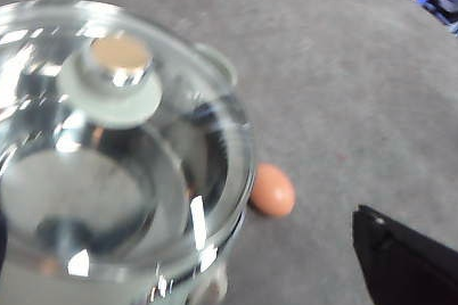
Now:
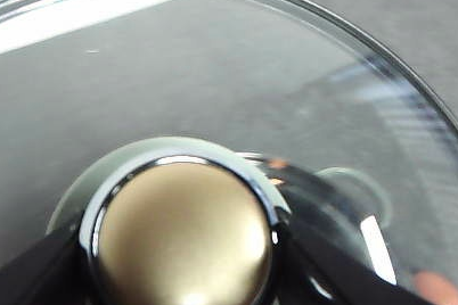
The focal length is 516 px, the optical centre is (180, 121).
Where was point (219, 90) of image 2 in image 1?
hidden
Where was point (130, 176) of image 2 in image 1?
moved
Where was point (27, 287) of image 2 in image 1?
on the gripper
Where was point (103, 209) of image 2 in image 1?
moved
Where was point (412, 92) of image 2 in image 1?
moved
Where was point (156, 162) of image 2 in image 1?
moved
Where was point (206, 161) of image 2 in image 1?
moved
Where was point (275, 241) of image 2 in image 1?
on the gripper
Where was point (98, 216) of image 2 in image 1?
moved
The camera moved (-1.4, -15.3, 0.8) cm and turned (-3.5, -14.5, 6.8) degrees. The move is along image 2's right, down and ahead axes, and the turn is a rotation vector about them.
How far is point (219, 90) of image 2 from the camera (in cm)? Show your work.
Same point in image 1: hidden, so can't triangulate
Estimated depth ≈ 67.8 cm
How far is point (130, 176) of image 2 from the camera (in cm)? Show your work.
Same point in image 1: it moved, so can't triangulate
Estimated depth ≈ 11.3 cm
